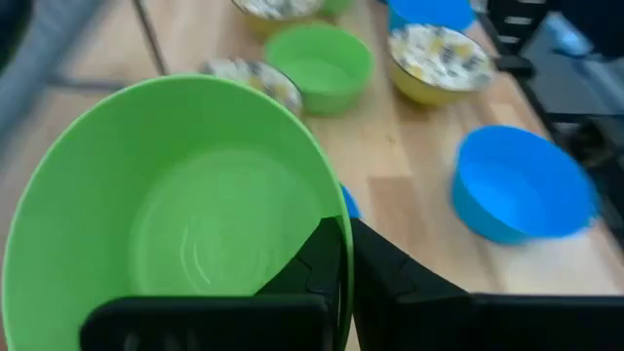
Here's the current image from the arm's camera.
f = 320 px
Q1. Judging by the image, how wide do you think the blue mini bowl seen at (525, 198) is?
A. 12 centimetres
B. 6 centimetres
C. 56 centimetres
D. 26 centimetres
A1. A

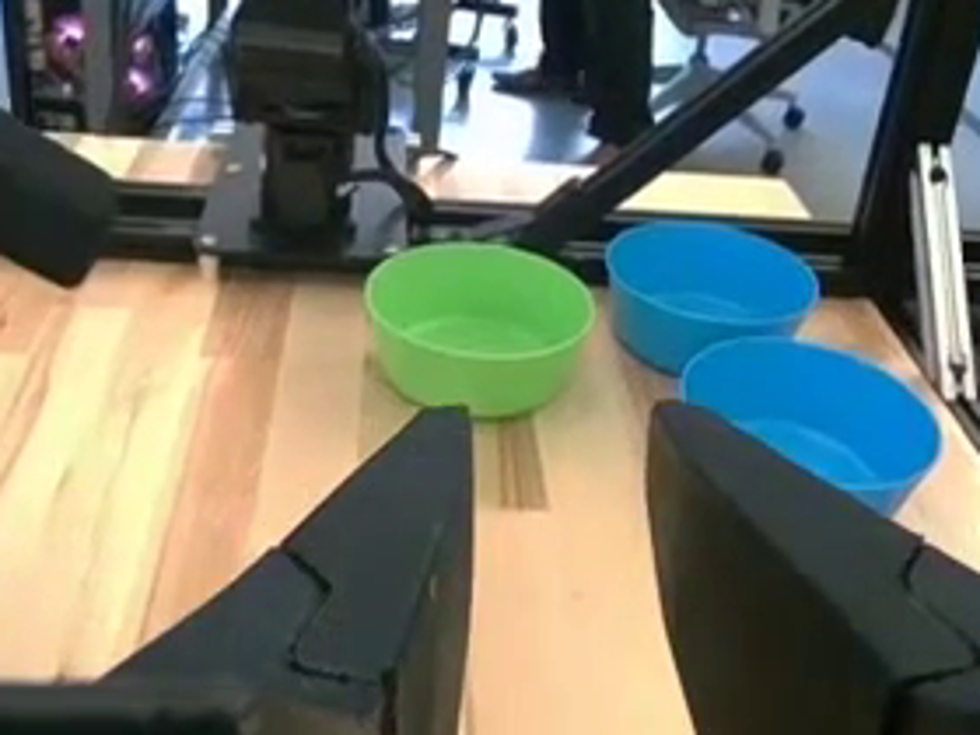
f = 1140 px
Q2. Judging by the image, how wide do you think the green bowl seen at (477, 306) is?
A. 11 centimetres
B. 6 centimetres
A2. A

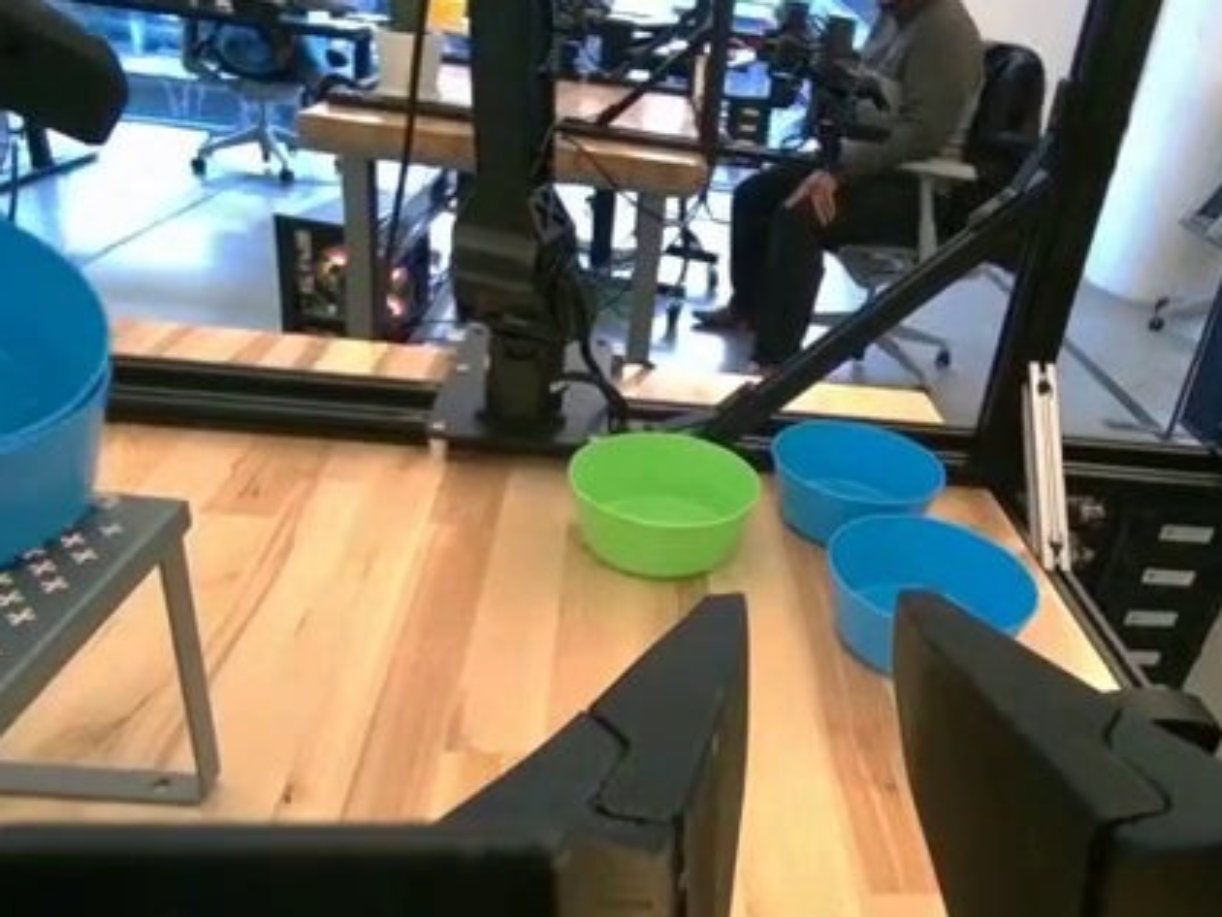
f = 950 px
Q3. Judging by the image, how wide do you think the green mini bowl seen at (667, 493) is?
A. 4 centimetres
B. 11 centimetres
C. 6 centimetres
D. 2 centimetres
A3. B

